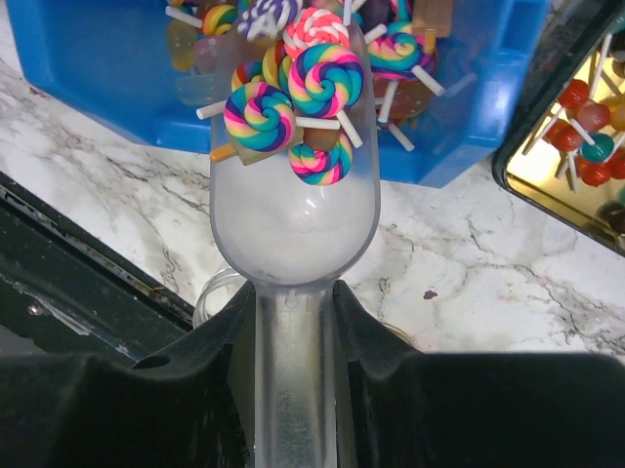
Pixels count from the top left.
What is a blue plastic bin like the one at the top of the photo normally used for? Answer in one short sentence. It is normally used for holding and storing loose items.
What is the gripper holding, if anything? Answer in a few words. A clear plastic scoop.
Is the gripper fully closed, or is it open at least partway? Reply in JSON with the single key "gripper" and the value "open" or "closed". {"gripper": "open"}
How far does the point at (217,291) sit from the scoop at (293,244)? 189 mm.
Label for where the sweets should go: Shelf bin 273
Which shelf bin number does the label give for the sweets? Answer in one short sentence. The label says the sweets go in shelf bin 273.
